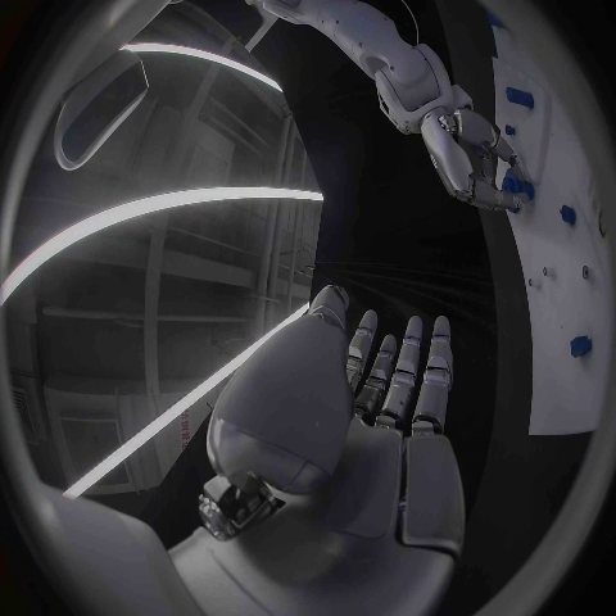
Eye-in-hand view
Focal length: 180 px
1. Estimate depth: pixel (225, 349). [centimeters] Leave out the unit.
209.6
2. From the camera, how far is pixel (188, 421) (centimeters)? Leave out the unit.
169.0
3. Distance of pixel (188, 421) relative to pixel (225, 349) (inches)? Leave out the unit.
36.2
